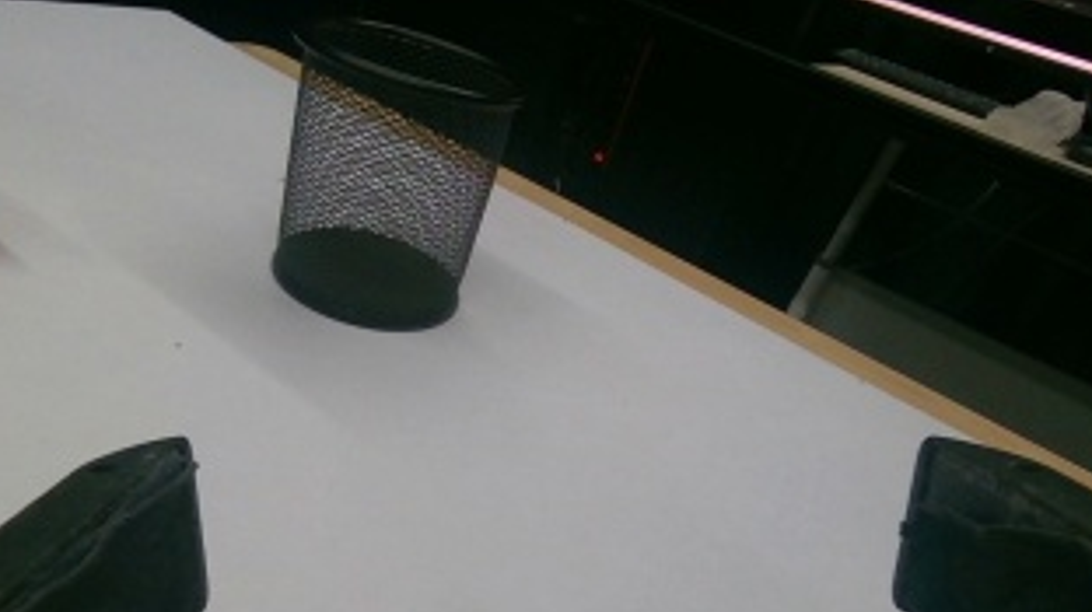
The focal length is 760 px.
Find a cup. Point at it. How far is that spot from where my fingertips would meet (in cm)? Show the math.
Where the fingertips would meet: at (545, 461), depth ≈ 11.2 cm
Cup: at (407, 103), depth ≈ 26.1 cm
Forward = object depth - fingertip depth = 26.1 - 11.2 = 14.9 cm
Right of the fingertips ≈ -3.5 cm
Down from the fingertips ≈ -11.4 cm
Distance = sqrt(forward^2 + right^2 + down^2) = sqrt(14.9^2 + (-3.5)^2 + (-11.4)^2) = 19.1 cm
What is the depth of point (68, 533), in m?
0.068
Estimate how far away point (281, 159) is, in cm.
43.3
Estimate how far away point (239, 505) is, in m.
0.212
